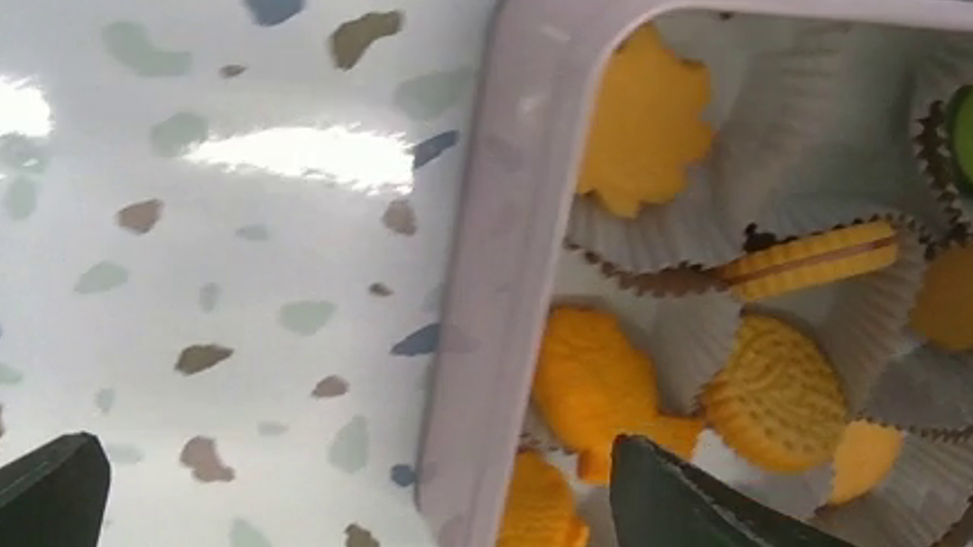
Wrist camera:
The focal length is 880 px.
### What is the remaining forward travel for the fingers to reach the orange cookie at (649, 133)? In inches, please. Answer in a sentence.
The forward offset of the orange cookie at (649, 133) from the gripper's fingertips along the gripper's axis is 3.6 in.

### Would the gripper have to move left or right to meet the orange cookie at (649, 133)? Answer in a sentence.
The orange cookie at (649, 133) lies to the gripper's right.

